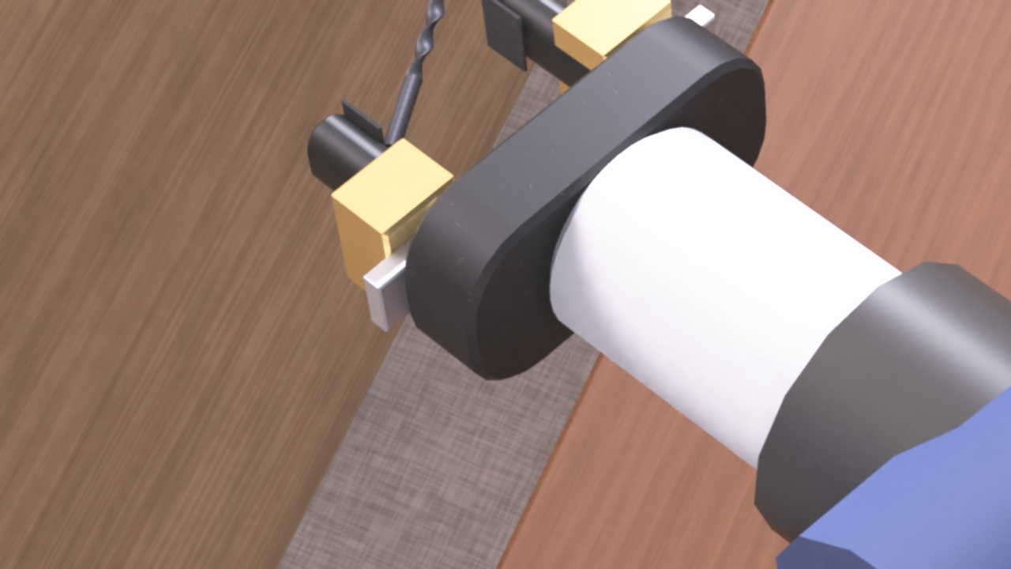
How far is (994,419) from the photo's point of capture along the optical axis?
78.5 centimetres

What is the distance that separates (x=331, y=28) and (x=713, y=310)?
83.8 cm

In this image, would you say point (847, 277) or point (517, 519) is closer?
point (847, 277)

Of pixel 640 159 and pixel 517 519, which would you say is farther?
pixel 517 519

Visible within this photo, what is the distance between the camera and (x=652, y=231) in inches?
33.27

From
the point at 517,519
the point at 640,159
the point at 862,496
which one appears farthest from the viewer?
the point at 517,519

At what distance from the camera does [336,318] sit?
1.888 m

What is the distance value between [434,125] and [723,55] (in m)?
1.059

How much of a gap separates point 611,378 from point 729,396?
264 mm

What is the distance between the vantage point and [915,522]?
768 millimetres

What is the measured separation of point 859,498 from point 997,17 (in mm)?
398

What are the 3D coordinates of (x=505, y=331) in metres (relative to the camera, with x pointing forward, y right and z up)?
(0.867, 0.000, -0.011)

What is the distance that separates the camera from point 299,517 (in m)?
1.989

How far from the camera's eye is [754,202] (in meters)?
0.847

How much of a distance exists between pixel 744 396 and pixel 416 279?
8.7 centimetres

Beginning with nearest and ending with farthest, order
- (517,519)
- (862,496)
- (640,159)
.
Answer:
(862,496) < (640,159) < (517,519)

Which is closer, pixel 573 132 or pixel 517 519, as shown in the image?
pixel 573 132

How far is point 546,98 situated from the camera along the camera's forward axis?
6.955ft

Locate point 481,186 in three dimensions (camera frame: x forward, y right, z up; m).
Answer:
(0.858, -0.006, 0.023)

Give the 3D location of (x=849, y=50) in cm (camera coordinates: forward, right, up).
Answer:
(114.9, 10.9, 7.4)

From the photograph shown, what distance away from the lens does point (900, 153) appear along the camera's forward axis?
3.714 ft

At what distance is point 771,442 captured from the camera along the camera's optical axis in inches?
32.12
